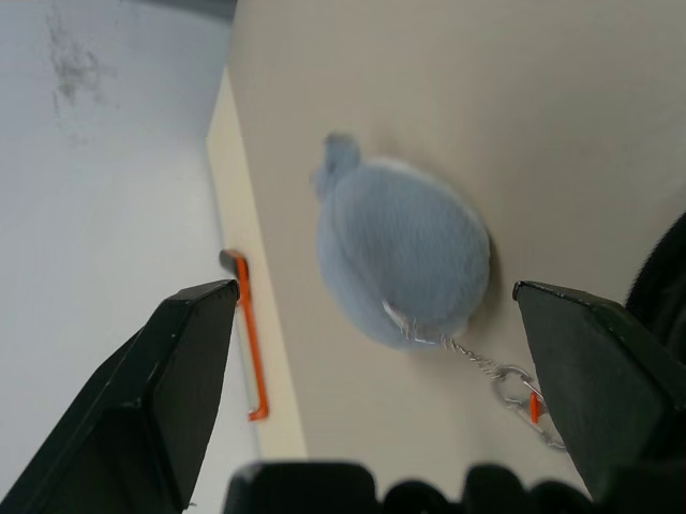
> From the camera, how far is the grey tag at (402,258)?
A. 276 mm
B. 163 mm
B. 163 mm
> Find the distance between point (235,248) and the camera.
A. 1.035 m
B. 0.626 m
B. 0.626 m
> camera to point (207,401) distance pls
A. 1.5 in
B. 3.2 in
B. 3.2 in
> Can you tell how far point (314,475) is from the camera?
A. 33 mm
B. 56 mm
B. 56 mm
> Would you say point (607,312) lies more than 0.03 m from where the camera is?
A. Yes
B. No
A. Yes
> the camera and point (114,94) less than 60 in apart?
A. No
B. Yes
B. Yes
